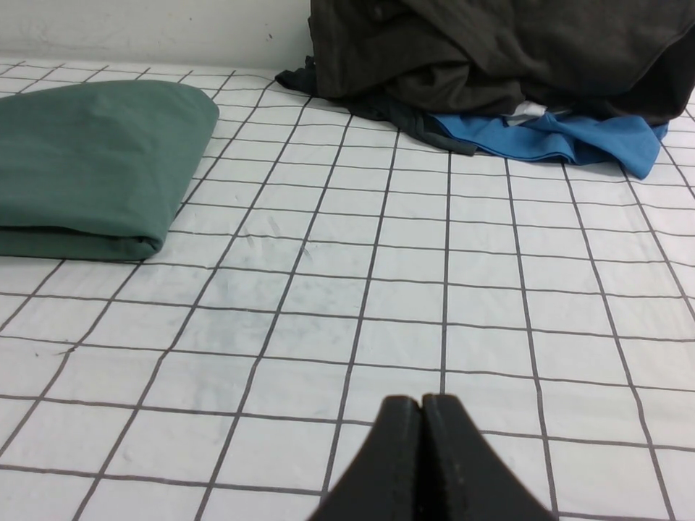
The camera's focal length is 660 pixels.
Q1. Depth to the point at (512, 106), please.
A1. Approximately 58.2 cm

Q2. What depth does the camera see the point at (302, 370) at?
A2. Approximately 34.3 cm

Q3. Is distance camera to the point at (36, 274) smaller than 20 cm? True or false?
A3. False

Q4. How far is the point at (539, 250) from me, looking through this camera?
A4. Approximately 43.8 cm

Q5. how far away is the point at (18, 111) from the camera in this shot
A5. Approximately 51.1 cm

Q6. The point at (517, 338) — depth?
A6. Approximately 36.1 cm

Q7. Camera-to-point at (657, 93) range?
A7. Approximately 56.8 cm

Q8. The point at (18, 111) to the point at (657, 93), how far?
A8. Approximately 52.1 cm

